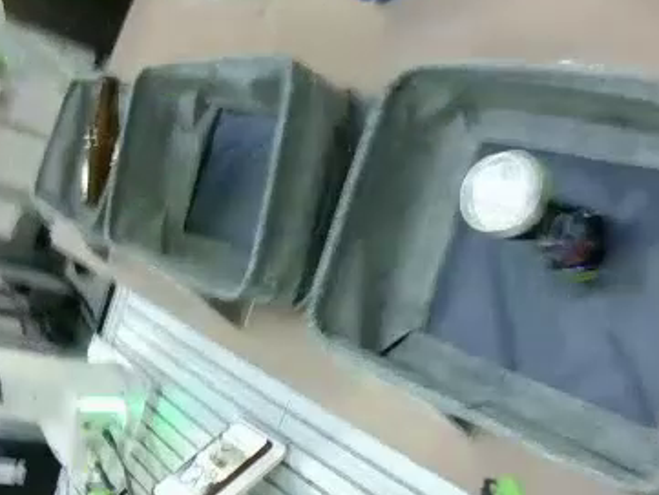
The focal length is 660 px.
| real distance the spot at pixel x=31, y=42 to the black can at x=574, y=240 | 49 inches |
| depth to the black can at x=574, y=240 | 15 inches |
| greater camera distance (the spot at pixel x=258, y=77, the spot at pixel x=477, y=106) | the spot at pixel x=258, y=77 |
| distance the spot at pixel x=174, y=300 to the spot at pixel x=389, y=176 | 15 inches |
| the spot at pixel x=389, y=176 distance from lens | 20 inches |
